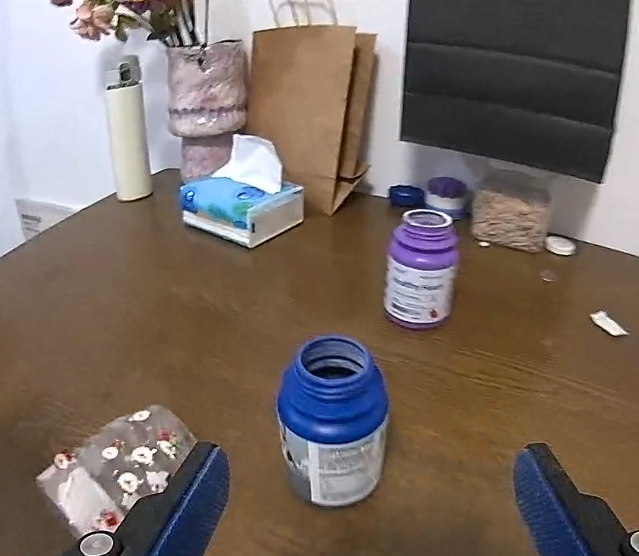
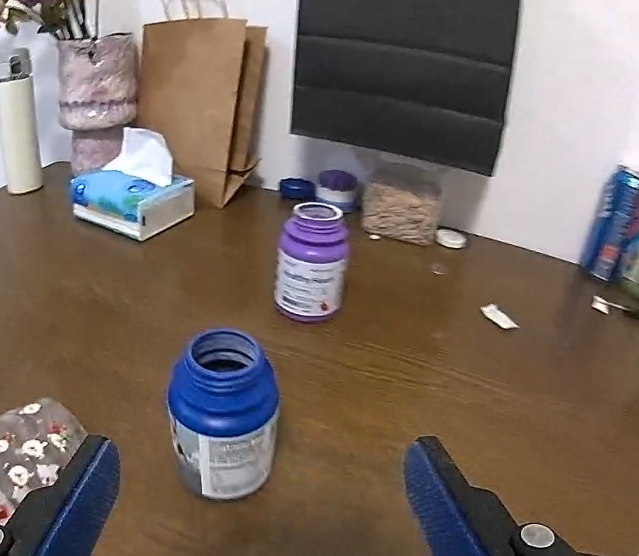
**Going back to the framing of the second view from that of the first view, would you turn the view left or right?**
Right.

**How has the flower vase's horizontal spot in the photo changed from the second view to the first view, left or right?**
Right.

